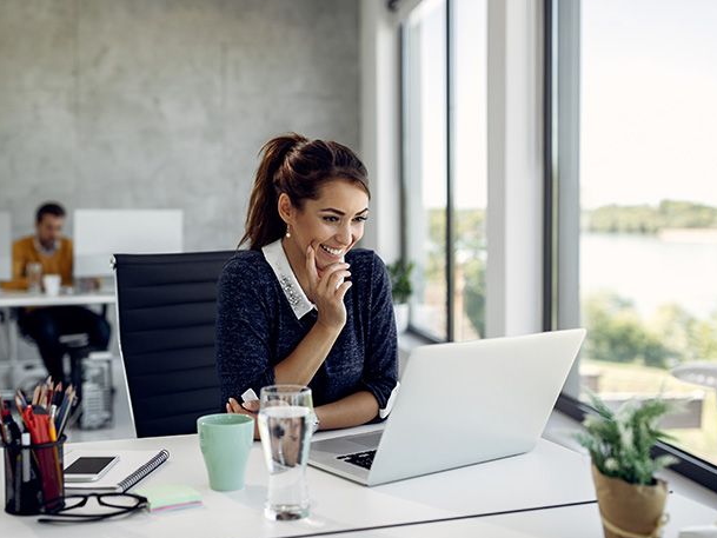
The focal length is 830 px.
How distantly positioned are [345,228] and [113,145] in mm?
4366

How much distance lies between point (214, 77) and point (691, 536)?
5300mm

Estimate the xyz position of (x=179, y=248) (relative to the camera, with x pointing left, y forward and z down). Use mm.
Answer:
(977, 4534, -109)

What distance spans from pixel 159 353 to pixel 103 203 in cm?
396

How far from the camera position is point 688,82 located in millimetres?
2313

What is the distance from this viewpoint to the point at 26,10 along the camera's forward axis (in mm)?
5527

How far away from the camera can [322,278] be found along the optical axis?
173 centimetres

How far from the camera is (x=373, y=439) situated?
1509mm

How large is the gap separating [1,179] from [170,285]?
13.2ft

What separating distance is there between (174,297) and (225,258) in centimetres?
19

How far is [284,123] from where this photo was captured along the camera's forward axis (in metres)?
5.97

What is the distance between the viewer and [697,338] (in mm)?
2248

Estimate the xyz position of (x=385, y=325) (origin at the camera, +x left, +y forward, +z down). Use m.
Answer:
(-0.06, 1.85, 0.12)

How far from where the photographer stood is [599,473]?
1.04 metres

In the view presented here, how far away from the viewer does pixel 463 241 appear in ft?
13.0

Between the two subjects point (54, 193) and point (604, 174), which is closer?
point (604, 174)

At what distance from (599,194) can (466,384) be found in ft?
5.73

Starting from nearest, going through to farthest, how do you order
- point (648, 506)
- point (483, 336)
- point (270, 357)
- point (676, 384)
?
point (648, 506), point (270, 357), point (676, 384), point (483, 336)

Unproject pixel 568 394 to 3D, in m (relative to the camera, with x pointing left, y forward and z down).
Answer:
(-0.72, 2.90, 0.44)

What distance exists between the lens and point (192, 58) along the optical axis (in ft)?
19.0

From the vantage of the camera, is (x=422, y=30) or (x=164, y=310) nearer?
(x=164, y=310)

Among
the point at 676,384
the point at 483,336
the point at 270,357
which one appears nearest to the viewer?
the point at 270,357

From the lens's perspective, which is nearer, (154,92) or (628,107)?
(628,107)
